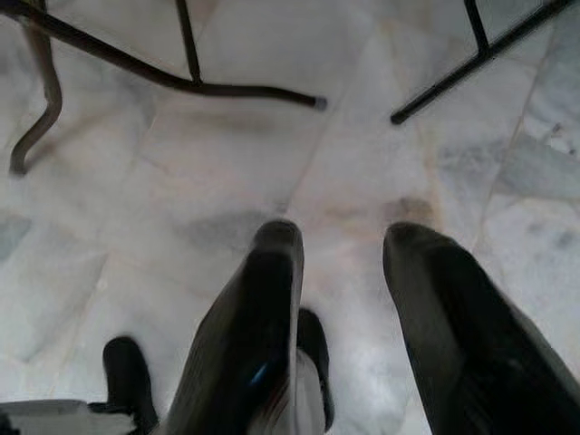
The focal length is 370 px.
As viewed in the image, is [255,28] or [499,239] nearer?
[499,239]

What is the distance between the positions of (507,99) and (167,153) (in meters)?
0.66

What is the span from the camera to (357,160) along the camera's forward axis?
68.4 centimetres

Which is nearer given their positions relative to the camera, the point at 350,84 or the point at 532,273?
the point at 532,273

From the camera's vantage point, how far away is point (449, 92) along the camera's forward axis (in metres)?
0.69

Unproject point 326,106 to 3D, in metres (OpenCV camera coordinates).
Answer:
(0.071, -0.215, 0.708)

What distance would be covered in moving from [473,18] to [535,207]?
341 millimetres

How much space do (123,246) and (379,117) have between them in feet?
1.79

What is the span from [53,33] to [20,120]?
472 millimetres

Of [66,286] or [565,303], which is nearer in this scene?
[565,303]

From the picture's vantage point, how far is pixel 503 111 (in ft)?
2.22

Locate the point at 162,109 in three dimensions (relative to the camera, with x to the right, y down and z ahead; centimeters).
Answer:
(-26.1, -22.1, 74.4)

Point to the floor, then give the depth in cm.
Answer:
(380, 171), 67.7 cm

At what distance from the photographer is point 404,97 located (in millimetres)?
696

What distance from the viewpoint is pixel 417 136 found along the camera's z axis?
682mm

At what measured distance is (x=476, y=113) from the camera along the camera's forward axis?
2.230ft

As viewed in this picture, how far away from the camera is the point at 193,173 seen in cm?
70.8

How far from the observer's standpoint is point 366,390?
0.61m
